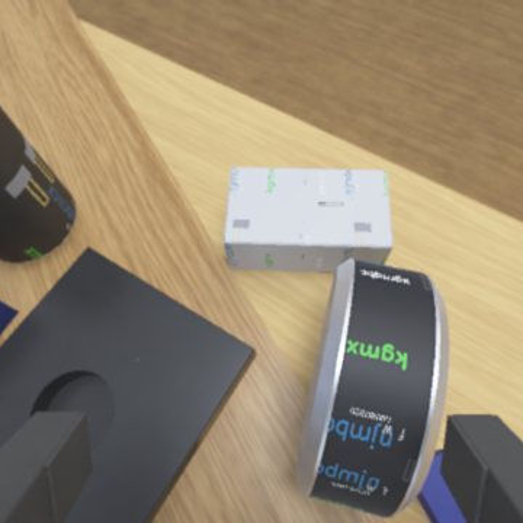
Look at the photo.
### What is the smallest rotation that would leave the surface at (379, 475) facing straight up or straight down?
48°

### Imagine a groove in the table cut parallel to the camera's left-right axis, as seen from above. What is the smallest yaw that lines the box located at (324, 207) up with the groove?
3°

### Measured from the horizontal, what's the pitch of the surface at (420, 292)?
33°

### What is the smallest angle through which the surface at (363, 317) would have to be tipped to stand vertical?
79°

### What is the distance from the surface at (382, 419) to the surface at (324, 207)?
0.110 m

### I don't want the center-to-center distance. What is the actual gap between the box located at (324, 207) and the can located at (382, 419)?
0.017 m

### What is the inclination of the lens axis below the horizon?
65°

